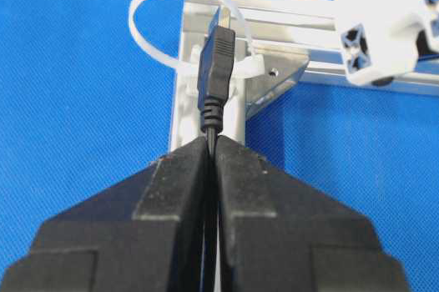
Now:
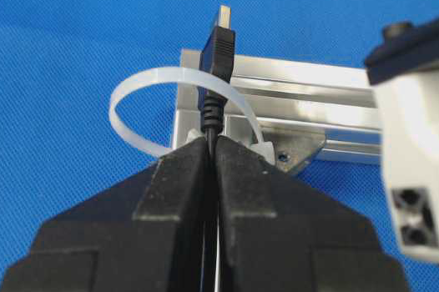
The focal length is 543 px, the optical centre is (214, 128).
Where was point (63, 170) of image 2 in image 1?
[85, 88]
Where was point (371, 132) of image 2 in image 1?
hidden
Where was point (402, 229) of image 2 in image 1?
[348, 62]
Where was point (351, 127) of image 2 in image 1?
[331, 48]
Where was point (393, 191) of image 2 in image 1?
[341, 39]
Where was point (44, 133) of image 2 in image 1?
[68, 58]
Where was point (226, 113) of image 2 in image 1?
hidden
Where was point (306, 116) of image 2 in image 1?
[292, 39]
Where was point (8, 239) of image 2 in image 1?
[41, 142]
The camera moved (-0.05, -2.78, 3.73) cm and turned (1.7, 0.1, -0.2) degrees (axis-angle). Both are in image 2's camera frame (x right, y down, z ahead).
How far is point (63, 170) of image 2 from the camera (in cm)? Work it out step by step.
Match in image 1: (85, 88)
Lens distortion: small
Corrected for the turn = (85, 88) rotated by (-1.7, -0.1, 0.2) degrees = (84, 104)
Shift in y = 104 − 170 = -66 px
Pixels from centre = 104 − 128 = -24 px
Depth = (focal length × move down − pixels from centre × move ahead) / shift = (543 × (-2.78) − (-24) × 3.73) / (-66) = (-1509.54 − (-89.52)) / (-66) = -1420.02 / (-66) = 21.5 cm
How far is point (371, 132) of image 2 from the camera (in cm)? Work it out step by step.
Match in image 1: hidden, so can't triangulate
Depth by eye ≈ 20.7 cm
